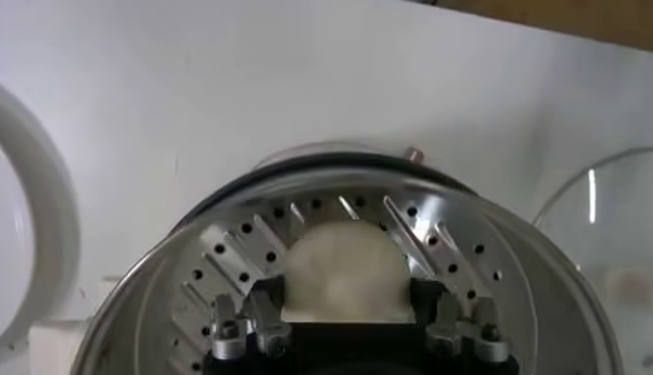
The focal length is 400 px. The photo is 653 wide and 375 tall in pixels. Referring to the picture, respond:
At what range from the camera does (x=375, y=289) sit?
221mm

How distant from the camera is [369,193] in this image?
0.254 metres

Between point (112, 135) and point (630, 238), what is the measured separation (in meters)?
0.554

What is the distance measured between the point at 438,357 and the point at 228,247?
157 millimetres

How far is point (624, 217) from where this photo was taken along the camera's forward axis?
1.393ft

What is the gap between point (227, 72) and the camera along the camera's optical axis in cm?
37.5

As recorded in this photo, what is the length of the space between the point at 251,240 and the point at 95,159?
224 millimetres

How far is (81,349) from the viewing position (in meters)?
0.187

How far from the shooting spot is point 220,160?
0.391m

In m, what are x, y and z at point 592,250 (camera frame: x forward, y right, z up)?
(0.430, 0.293, -0.069)

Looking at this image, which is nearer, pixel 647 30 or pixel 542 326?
pixel 542 326

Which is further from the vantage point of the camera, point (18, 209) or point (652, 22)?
point (652, 22)

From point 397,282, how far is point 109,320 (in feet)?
0.499

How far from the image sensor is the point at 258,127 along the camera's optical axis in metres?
0.386

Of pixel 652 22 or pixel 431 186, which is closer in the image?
pixel 431 186

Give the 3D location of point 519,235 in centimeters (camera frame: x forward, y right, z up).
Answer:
(19.3, 9.5, -2.4)

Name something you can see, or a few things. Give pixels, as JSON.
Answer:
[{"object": "steamed baozi", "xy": [345, 273]}]

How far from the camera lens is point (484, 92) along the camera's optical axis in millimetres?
393
